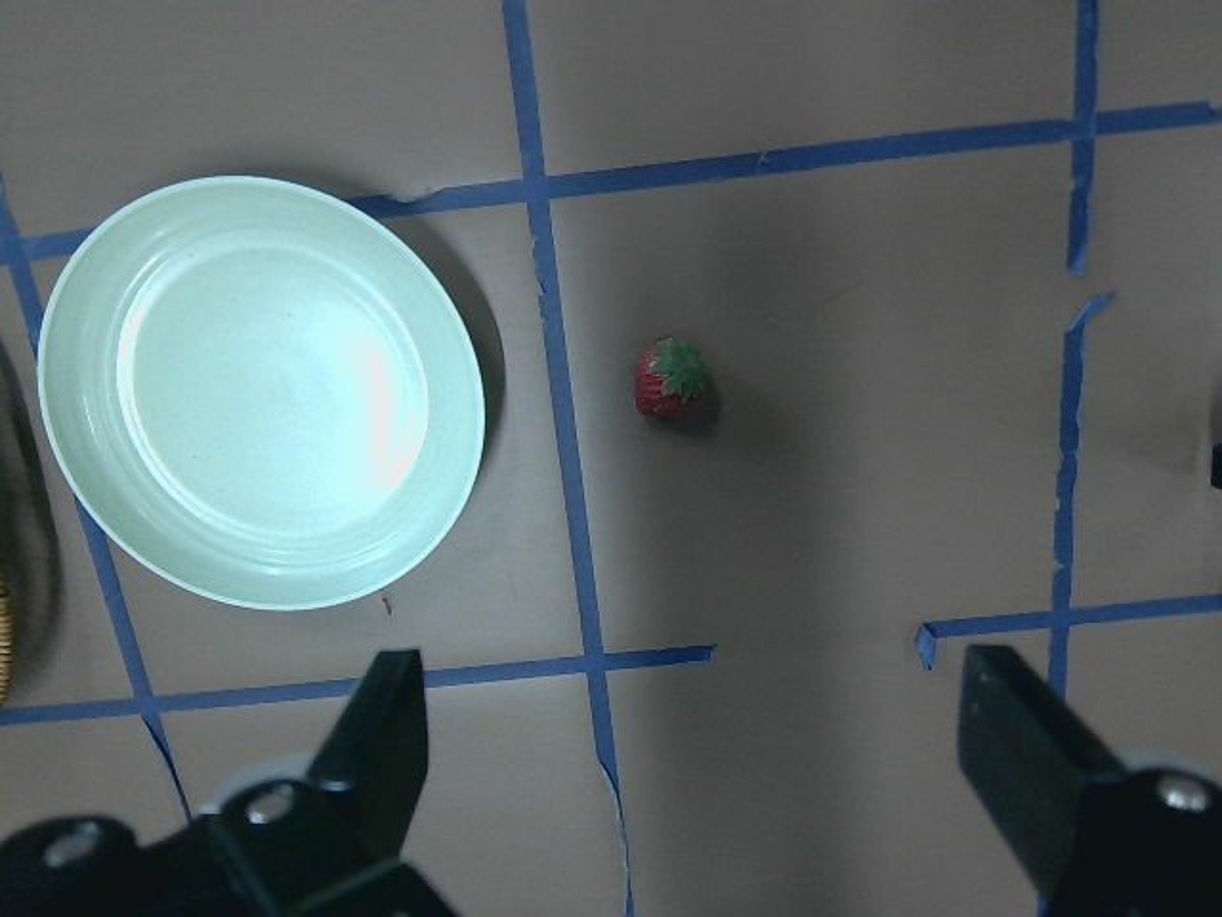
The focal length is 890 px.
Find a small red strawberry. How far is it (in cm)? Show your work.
Pixel: (673, 373)
Edge pixels: (673, 339), (673, 415)
Span in pixels = 415 - 339 = 76 px
Physical span ≈ 3.4 cm
Depth = focal length * physical span / span in pixels = 890 * 3.4 / 76 = 39.8 cm
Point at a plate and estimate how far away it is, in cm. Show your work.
Pixel: (260, 392)
Edge pixels: (39, 392), (482, 392)
Span in pixels = 482 - 39 = 443 px
Physical span ≈ 19.4 cm
Depth = focal length * physical span / span in pixels = 890 * 19.4 / 443 = 39.0 cm
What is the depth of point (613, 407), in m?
0.42
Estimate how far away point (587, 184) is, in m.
0.39
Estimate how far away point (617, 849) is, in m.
0.50
